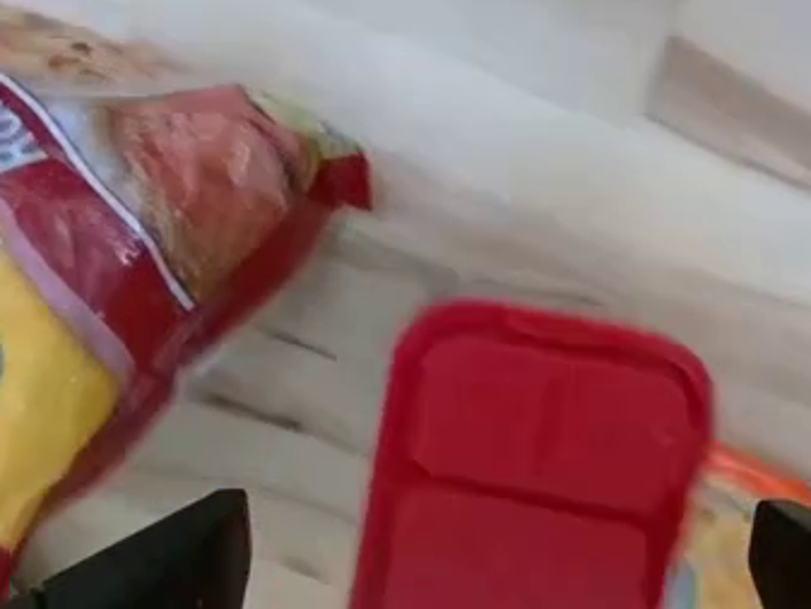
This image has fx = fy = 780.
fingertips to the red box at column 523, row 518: 0.6cm.
